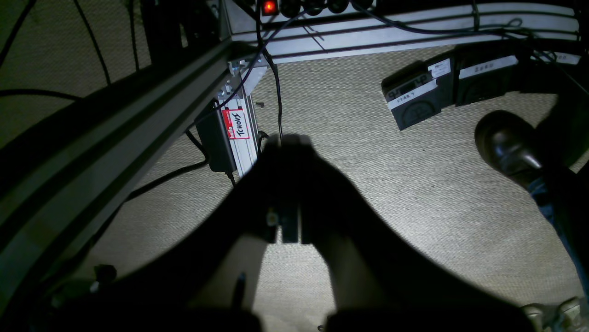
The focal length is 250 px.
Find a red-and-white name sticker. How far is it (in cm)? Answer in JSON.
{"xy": [233, 115], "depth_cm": 54.8}
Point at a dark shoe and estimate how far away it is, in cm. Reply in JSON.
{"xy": [506, 139], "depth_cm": 54.6}
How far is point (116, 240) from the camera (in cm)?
95.5
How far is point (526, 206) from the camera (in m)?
0.713
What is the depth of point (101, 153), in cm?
17.4
